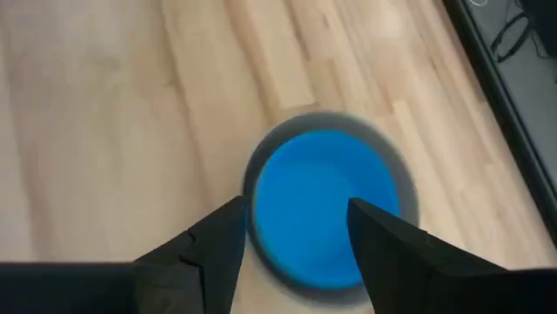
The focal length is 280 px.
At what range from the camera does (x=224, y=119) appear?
0.928 feet

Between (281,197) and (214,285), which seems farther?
(281,197)

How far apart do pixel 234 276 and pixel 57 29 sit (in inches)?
12.14

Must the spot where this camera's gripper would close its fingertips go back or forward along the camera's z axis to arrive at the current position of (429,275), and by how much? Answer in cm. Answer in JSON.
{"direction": "back", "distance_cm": 5.0}

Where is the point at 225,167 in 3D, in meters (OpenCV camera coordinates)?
(-0.048, 0.009, 0.271)

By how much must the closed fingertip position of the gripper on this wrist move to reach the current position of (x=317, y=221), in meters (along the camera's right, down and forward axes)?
(0.027, 0.038, 0.148)

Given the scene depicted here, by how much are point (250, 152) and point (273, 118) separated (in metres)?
0.045

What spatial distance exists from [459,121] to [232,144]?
29.3 cm

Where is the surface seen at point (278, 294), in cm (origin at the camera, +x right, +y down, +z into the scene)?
(0.1, 12.2, 25.4)

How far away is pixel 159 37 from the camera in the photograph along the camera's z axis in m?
0.289

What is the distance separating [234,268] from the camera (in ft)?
0.284

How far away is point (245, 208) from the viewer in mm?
100

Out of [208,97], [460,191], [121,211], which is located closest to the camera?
[121,211]

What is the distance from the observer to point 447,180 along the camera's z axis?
13.16 inches

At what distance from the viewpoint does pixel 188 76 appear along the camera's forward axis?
28.5cm

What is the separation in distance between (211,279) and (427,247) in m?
0.051

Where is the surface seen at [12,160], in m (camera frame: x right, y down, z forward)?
(-0.217, 0.001, 0.230)

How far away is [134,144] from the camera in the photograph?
25.7 cm

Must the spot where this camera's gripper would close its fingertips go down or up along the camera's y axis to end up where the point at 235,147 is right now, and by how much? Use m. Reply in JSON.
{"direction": "up", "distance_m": 0.029}

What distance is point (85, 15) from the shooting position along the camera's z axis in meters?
0.276

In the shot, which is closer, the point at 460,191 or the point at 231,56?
the point at 231,56

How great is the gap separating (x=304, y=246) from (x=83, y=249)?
18.0cm

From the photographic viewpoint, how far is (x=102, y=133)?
0.827 ft

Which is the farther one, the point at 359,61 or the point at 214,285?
the point at 359,61

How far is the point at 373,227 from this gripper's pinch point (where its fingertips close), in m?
0.031

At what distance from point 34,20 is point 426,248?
361mm

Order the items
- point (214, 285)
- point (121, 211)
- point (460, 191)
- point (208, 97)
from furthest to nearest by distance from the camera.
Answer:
point (460, 191) > point (208, 97) > point (121, 211) > point (214, 285)
